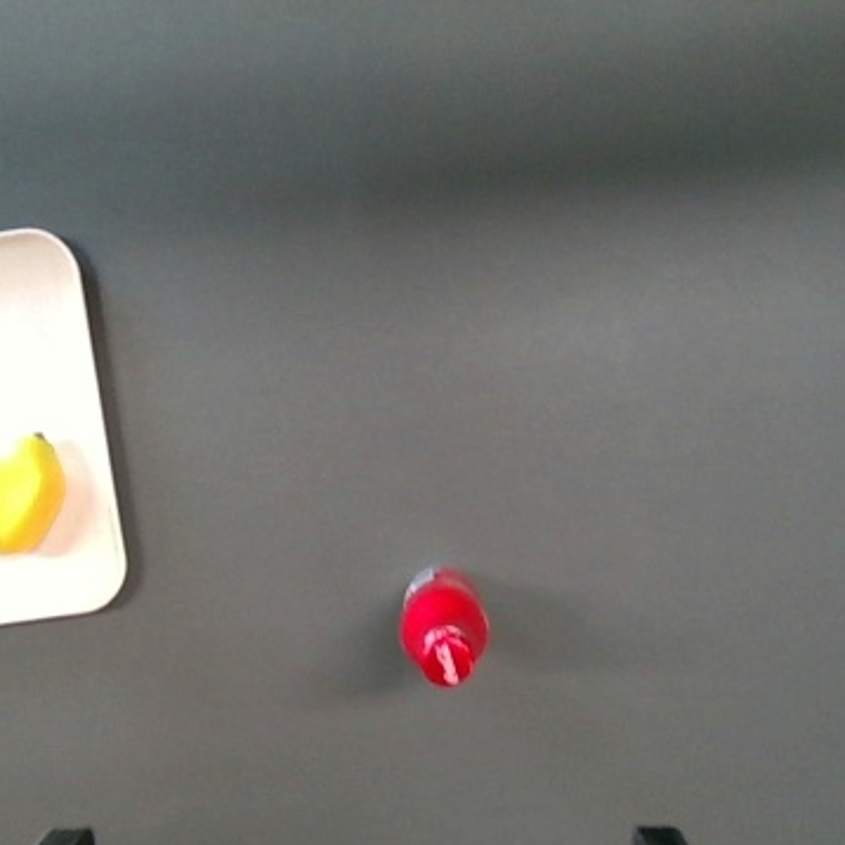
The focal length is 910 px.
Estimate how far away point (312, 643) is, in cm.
65.1
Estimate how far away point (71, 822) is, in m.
0.659
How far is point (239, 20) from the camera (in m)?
0.620
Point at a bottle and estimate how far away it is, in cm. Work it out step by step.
Position in the image: (444, 631)
Opposite edges: (400, 629), (487, 629)
Apparent span = 487 - 400 = 87 px
Actual span ≈ 5.4 cm
Depth = focal length × actual span / apparent span = 910 × 5.4 / 87 = 56.5 cm
